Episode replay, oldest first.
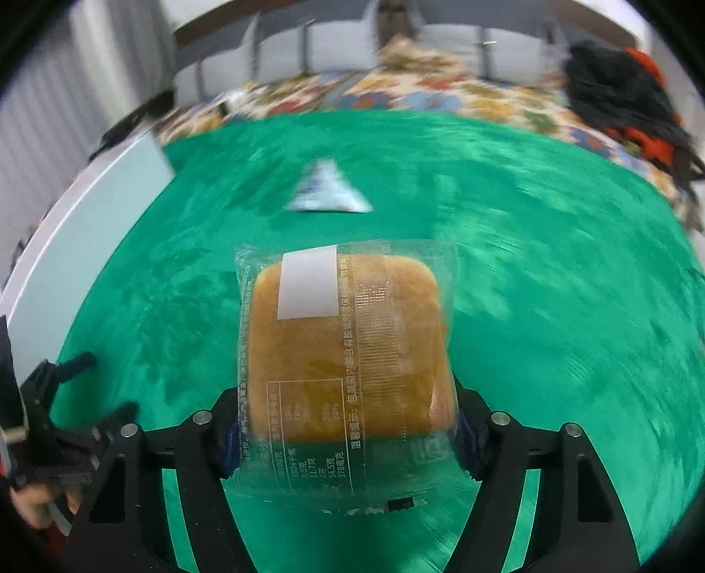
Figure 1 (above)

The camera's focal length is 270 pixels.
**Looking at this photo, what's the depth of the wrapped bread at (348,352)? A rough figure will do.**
The wrapped bread at (348,352) appears at a camera distance of 9 cm.

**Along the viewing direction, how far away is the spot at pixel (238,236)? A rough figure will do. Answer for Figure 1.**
The spot at pixel (238,236) sits 23 cm from the camera.

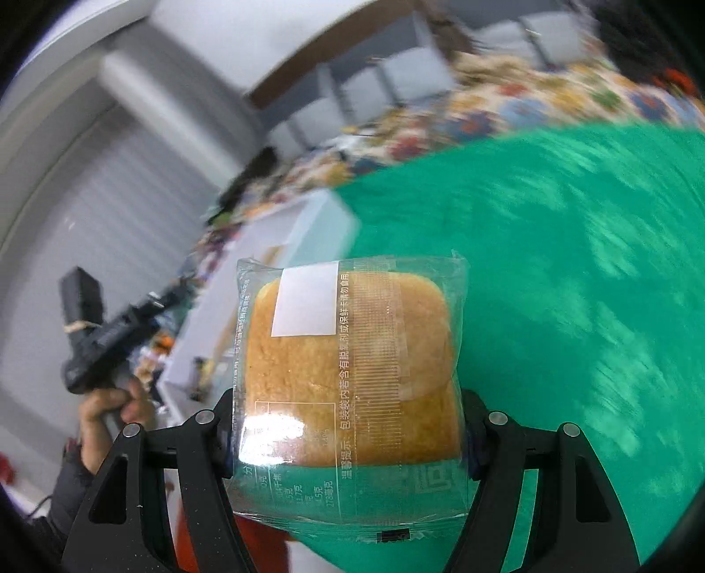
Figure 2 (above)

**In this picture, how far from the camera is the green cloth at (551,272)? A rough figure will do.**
By my estimate, the green cloth at (551,272) is 24 cm from the camera.

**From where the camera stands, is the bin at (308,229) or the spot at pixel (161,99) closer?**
Comparing the bin at (308,229) and the spot at pixel (161,99), the smaller distance from the camera belongs to the bin at (308,229).

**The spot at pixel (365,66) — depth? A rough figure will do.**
In this image, the depth of the spot at pixel (365,66) is roughly 92 cm.

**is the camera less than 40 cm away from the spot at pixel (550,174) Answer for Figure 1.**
yep

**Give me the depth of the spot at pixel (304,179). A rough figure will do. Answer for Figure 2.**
By my estimate, the spot at pixel (304,179) is 116 cm from the camera.

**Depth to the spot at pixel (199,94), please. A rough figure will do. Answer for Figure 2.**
By my estimate, the spot at pixel (199,94) is 129 cm from the camera.

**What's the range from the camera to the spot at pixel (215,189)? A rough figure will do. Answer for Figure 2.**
From where the picture was taken, the spot at pixel (215,189) is about 180 cm away.

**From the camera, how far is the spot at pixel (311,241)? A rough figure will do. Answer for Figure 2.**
The depth at the spot at pixel (311,241) is 46 cm.

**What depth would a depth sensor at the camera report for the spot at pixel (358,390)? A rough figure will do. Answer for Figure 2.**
The spot at pixel (358,390) appears at a camera distance of 8 cm.

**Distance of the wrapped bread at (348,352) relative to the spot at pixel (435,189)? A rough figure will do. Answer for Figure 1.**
The 3D distance between the spot at pixel (435,189) and the wrapped bread at (348,352) comes to 20 cm.

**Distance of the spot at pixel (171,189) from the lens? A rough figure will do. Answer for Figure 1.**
In camera coordinates, the spot at pixel (171,189) has a depth of 32 cm.

